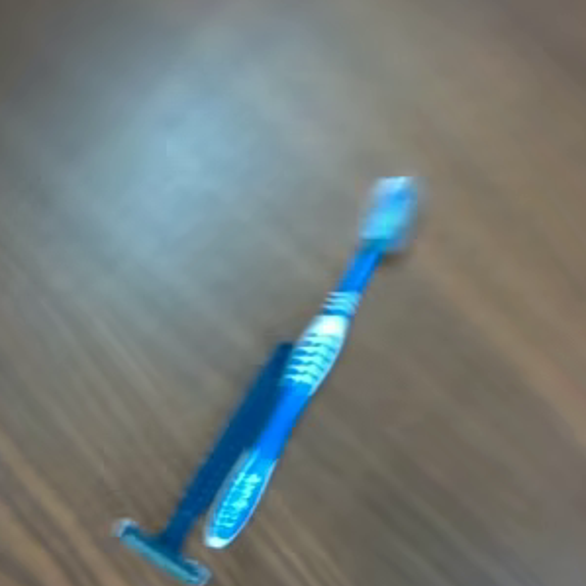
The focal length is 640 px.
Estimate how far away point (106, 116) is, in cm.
31.1
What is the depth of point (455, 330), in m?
0.303
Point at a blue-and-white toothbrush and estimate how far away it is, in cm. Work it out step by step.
Pixel: (394, 196)
Opposite edges: (222, 546), (408, 176)
Size in pixels = sqrt((408 - 222)**2 + (546 - 176)**2) = 414 px
Physical size ~ 19.4 cm
Depth = focal length * physical size / size in pixels = 640 * 19.4 / 414 = 30.0 cm
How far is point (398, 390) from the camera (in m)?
0.299
